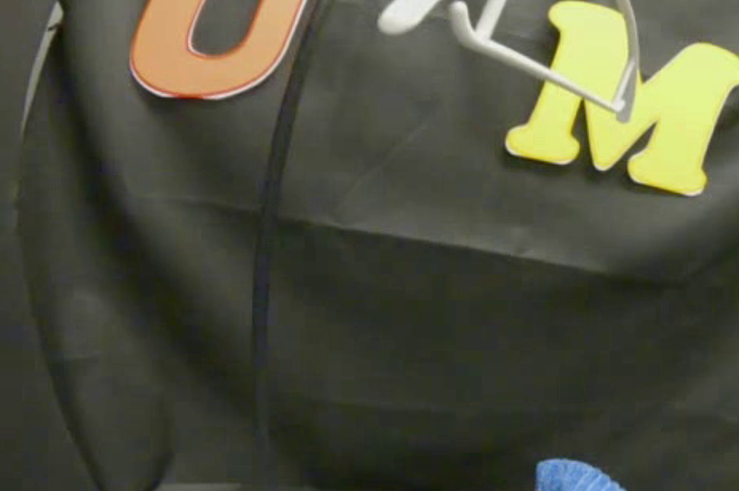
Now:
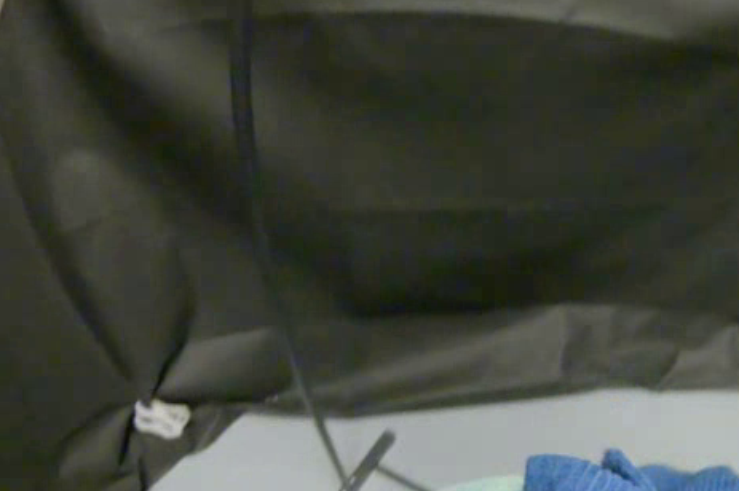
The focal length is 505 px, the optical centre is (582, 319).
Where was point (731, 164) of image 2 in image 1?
[655, 374]
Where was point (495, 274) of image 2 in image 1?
[445, 464]
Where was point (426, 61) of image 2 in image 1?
[400, 280]
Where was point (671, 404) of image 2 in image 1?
out of view
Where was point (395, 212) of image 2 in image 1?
[362, 404]
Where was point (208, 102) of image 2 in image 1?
[210, 279]
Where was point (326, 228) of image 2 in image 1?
[302, 410]
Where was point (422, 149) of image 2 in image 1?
[390, 354]
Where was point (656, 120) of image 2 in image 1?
[589, 339]
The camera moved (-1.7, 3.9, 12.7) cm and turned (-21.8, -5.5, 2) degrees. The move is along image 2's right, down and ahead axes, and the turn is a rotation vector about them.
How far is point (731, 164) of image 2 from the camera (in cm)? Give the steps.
Match in image 1: (655, 374)
Lens distortion: too large to triangulate
Depth by eye ≈ 71.3 cm
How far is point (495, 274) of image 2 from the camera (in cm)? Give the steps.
Match in image 1: (445, 464)
Lens distortion: too large to triangulate
Depth by eye ≈ 75.8 cm
